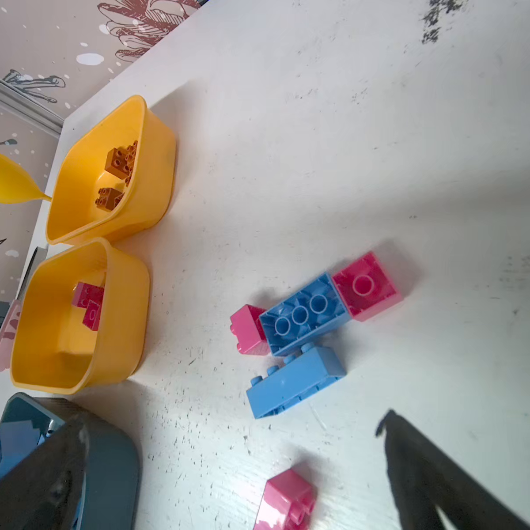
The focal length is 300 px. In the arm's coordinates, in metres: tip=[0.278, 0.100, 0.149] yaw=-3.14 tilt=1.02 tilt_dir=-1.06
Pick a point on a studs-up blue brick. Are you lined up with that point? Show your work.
Studs-up blue brick: pixel (313, 369)
Spot straight below the gripper: (367, 412)
Error right in the image ≈ -0.021 m
Error up in the image ≈ 0.024 m
Image right, in the arm's axes = (cos(yaw), sin(yaw)) = (cos(-3.14), sin(-3.14)) = (-1.000, -0.002)
Image up, in the arm's axes = (-sin(yaw), cos(yaw)) = (0.002, -1.000)
Move = error right × image right + error up × image up = -0.021 × (-1.000, -0.002) + 0.024 × (0.002, -1.000) = (0.021, -0.024) m
Target = tip + move = (0.278, 0.100) + (0.021, -0.024) = (0.299, 0.076) m
Distance to move = √(0.021² + (-0.024)²) = 0.032 m
Lined up (within 0.02 m)? 0.032 ≥ 0.02, so no
